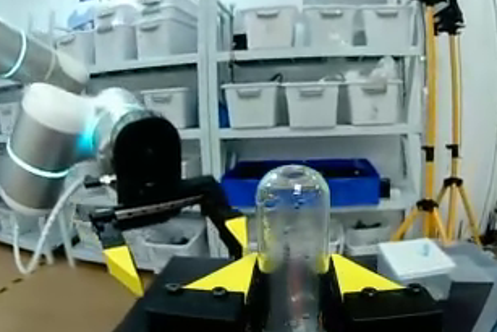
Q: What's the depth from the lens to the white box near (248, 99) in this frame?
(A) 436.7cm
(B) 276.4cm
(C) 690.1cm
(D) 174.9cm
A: (D)
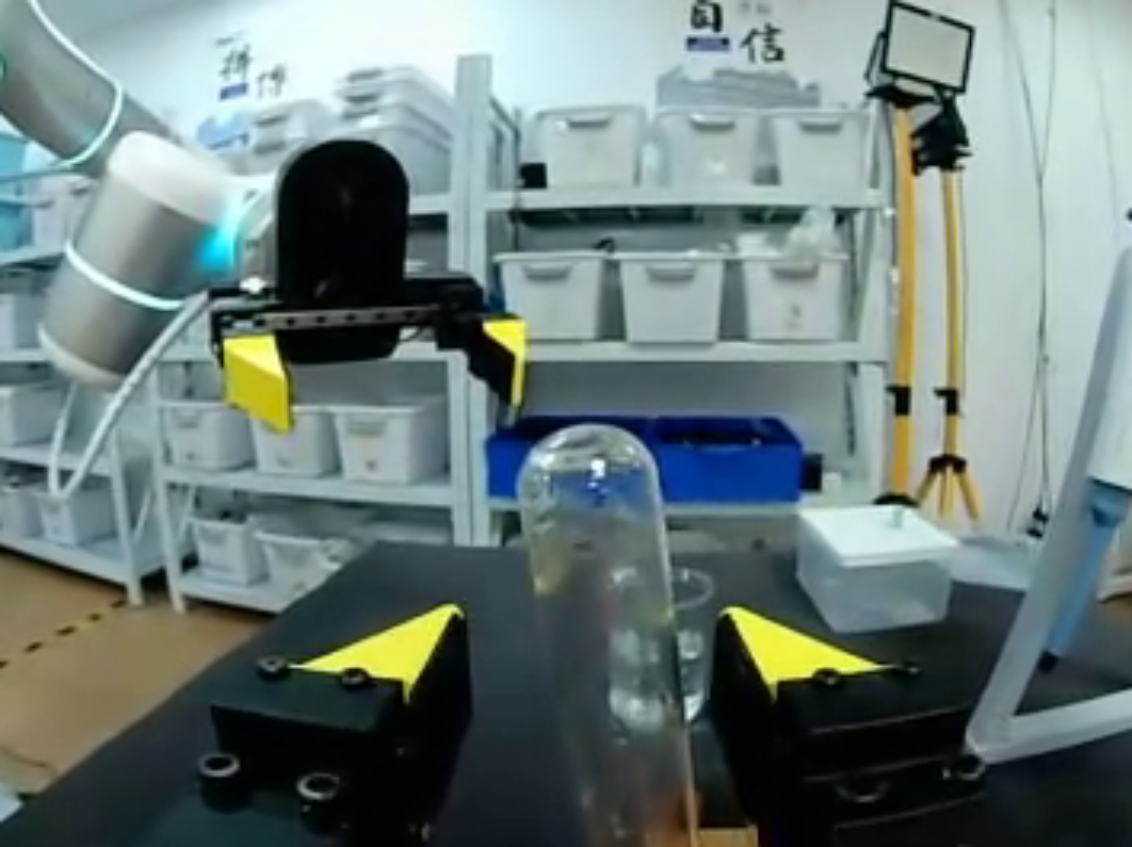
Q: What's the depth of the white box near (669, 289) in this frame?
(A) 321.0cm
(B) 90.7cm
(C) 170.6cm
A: (C)
